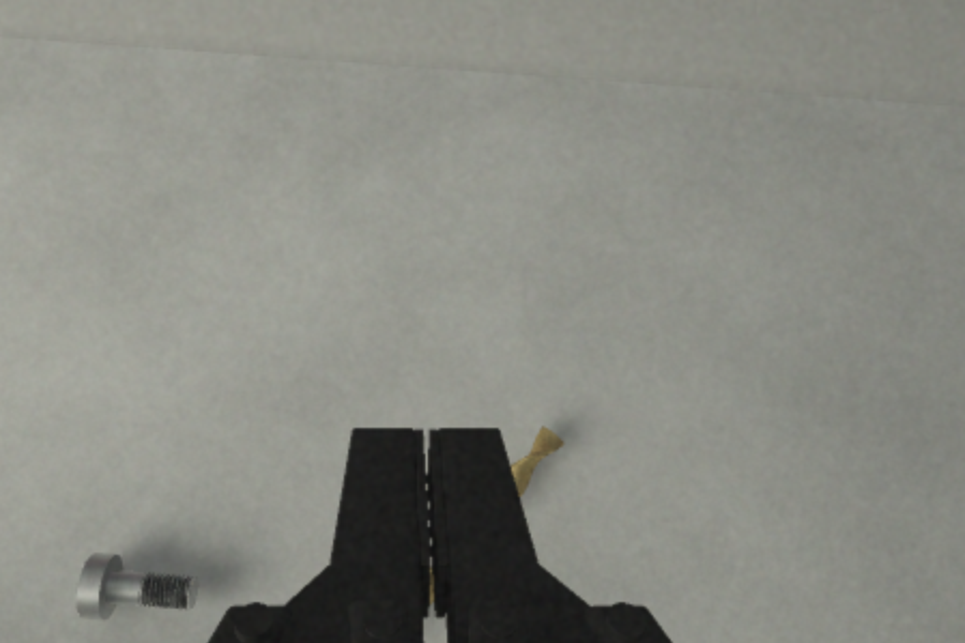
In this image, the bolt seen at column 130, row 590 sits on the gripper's left.
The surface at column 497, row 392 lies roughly 11.0 centimetres from the fingertips.
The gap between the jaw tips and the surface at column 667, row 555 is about 11.4 centimetres.
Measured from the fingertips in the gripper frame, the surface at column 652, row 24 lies 10.0 centimetres to the right, 1.1 centimetres up and 22.6 centimetres forward.
